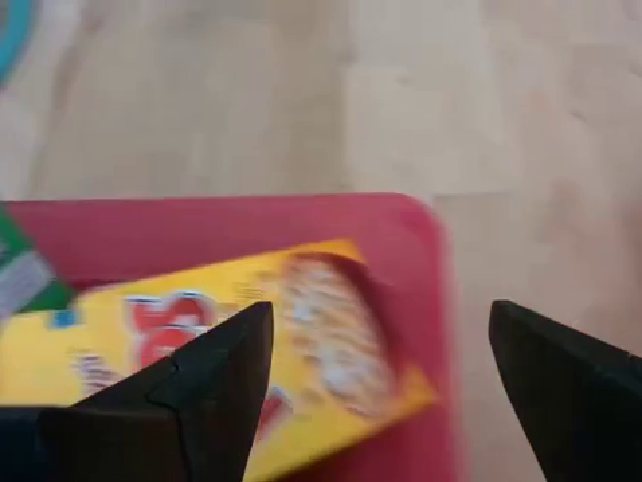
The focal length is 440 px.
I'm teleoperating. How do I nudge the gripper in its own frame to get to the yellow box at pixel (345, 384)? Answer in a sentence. The three-part move needed to put the fingertips on the yellow box is 0.8 centimeters to the left, 3.5 centimeters down and 1.9 centimeters forward.
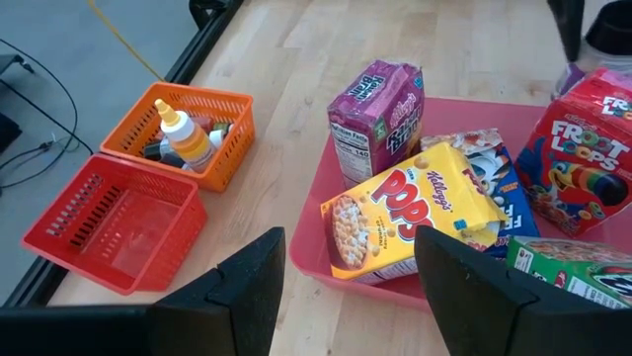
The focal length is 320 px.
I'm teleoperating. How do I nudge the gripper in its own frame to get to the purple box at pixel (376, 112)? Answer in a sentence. The three-part move needed to put the fingertips on the purple box at pixel (376, 112) is 3.0 centimeters to the right, 2.4 centimeters up and 13.2 centimeters forward.
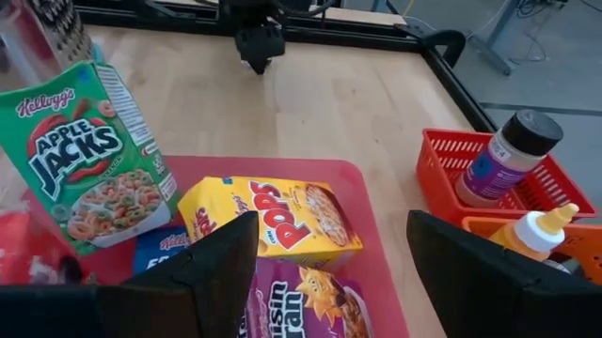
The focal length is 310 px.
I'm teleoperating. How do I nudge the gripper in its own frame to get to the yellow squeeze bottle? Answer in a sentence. The three-part move needed to put the fingertips on the yellow squeeze bottle is 15.4 centimeters to the right, 6.4 centimeters down and 9.1 centimeters forward.
